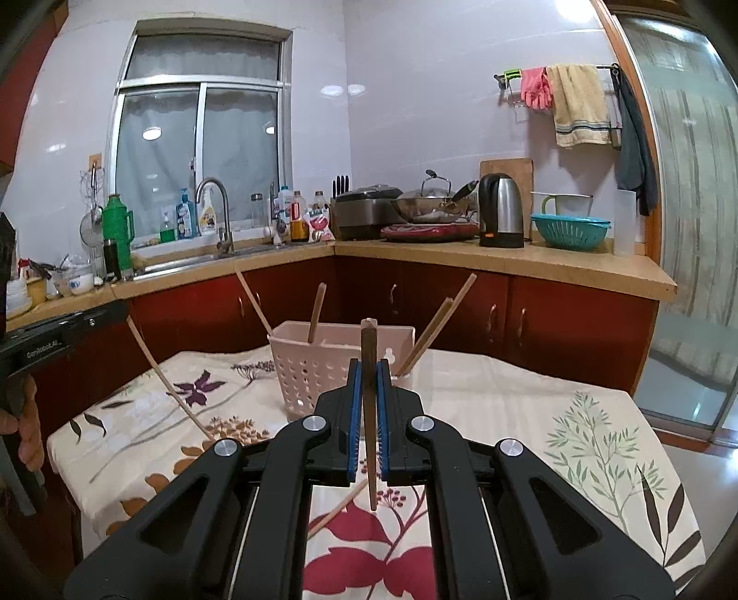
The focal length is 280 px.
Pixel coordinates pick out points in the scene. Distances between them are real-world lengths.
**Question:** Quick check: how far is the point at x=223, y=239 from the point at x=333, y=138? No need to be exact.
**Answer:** 1.00m.

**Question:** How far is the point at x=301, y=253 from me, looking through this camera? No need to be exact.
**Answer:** 1.04m.

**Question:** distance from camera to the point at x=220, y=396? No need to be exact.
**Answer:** 0.45m.

